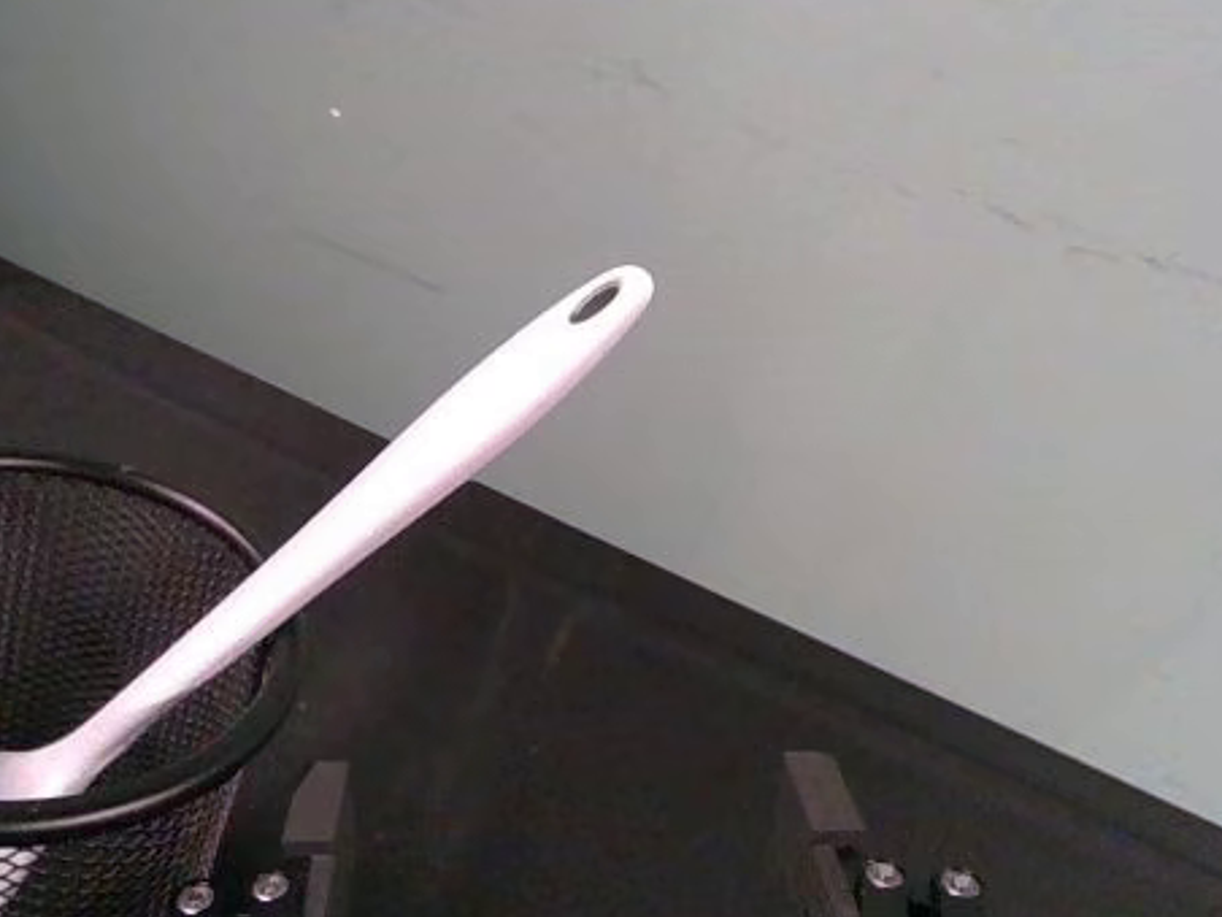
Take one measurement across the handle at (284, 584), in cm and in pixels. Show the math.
True size ≈ 13.2 cm
Opposite edges: (79, 760), (646, 274)
Apparent size = √((646 - 79)² + (760 - 274)²) = 747 px
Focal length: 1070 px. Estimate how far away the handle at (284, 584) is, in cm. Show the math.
Distance = focal length · true size / apparent size = 1070 · 13.2 / 747 = 18.9 cm
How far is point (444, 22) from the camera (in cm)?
68.9
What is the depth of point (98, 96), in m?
0.787
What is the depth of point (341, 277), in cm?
77.7
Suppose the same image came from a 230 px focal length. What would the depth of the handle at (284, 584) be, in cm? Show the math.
Distance = focal length · true size / apparent size = 230 · 13.2 / 747 = 4.1 cm
